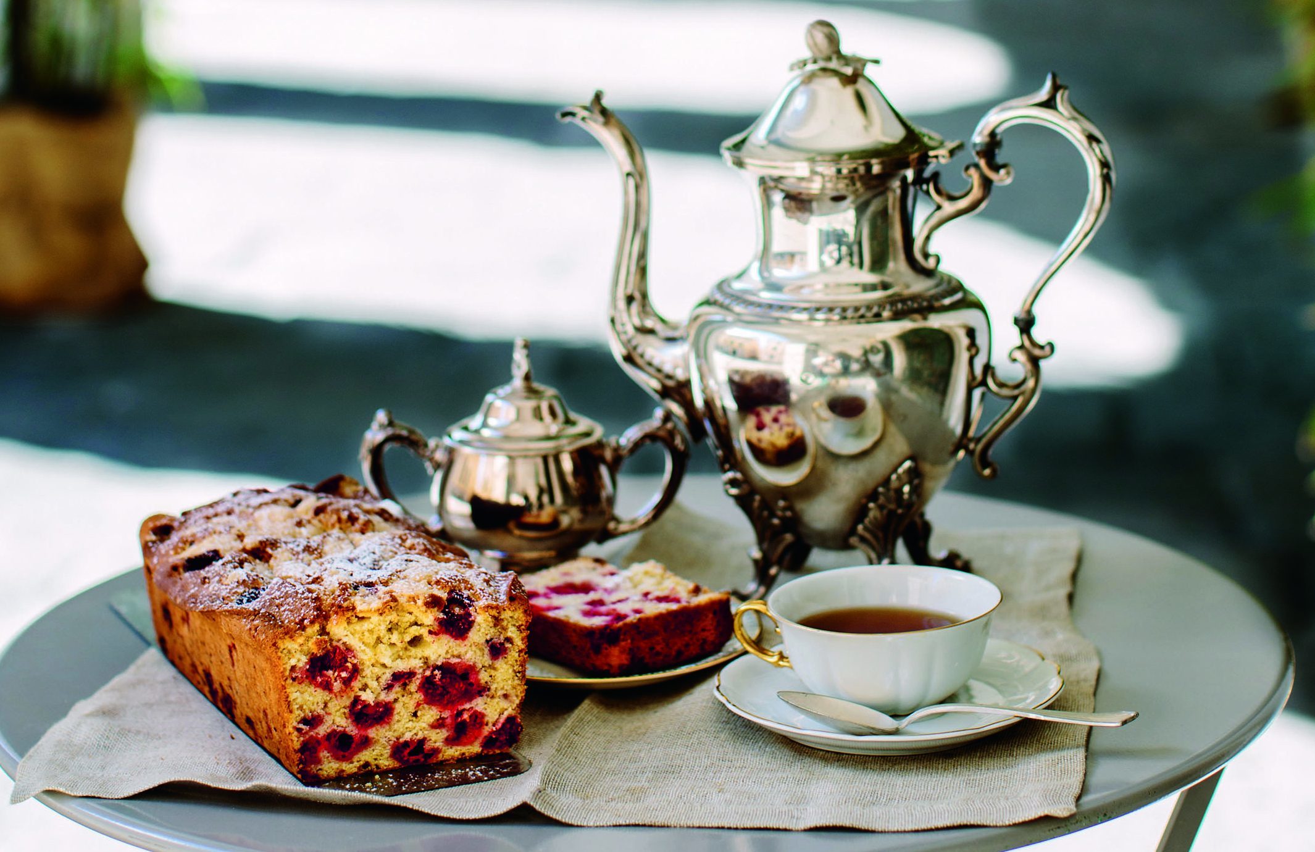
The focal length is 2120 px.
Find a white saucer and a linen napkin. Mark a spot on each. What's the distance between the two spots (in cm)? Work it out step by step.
White saucer: pixel (922, 736), depth ≈ 82.5 cm
Linen napkin: pixel (651, 726), depth ≈ 88.4 cm
Offset across the image ≈ 10.6 cm
Depth offset = 88.4 - 82.5 = 5.9 cm
Total distance = √(offset across the image² + depth offset²) = √(10.6² + 5.9²) = 12.1 cm
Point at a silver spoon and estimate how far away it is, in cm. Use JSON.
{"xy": [892, 726], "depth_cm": 83.5}
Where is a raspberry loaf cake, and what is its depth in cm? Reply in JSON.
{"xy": [338, 630], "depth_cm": 84.7}
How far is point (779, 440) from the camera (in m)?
1.003
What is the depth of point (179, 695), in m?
0.913
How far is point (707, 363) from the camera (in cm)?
101.9
